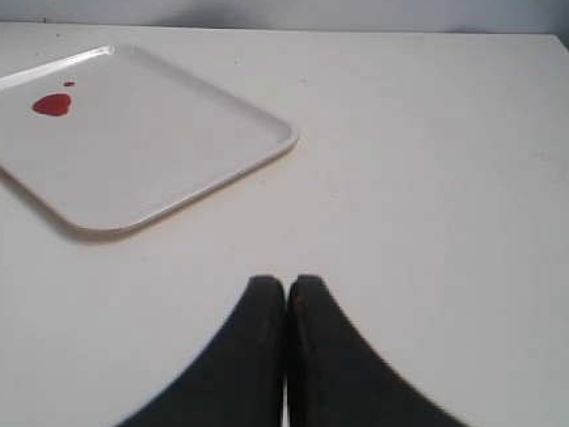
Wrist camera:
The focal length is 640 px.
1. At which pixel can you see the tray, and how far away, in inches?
139,168, 19.6 inches
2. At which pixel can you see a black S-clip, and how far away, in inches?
There isn't a black S-clip in this view.
